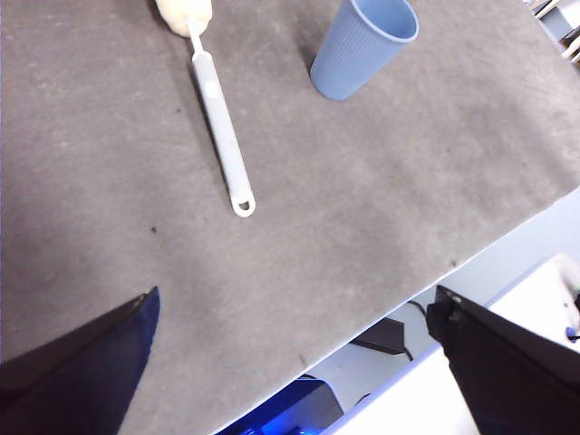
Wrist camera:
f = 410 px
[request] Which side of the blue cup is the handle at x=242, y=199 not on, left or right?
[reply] right
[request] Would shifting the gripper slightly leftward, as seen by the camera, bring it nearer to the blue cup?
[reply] no
